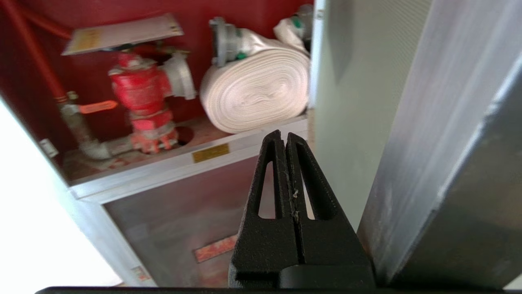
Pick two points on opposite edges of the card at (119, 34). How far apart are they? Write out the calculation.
Physical size ≈ 19.4 cm
Edge pixels: (68, 43), (178, 24)
Apparent size = √((178 − 68)² + (43 − 24)²) = 112 px
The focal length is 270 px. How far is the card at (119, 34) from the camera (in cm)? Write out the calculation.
Depth = focal length × physical size / apparent size = 270 × 19.4 / 112 = 46.8 cm
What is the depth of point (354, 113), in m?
0.509
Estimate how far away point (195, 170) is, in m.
0.665
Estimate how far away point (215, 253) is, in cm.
93.6
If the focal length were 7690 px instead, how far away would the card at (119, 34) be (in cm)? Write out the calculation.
Depth = focal length × physical size / apparent size = 7690 × 19.4 / 112 = 1332.0 cm
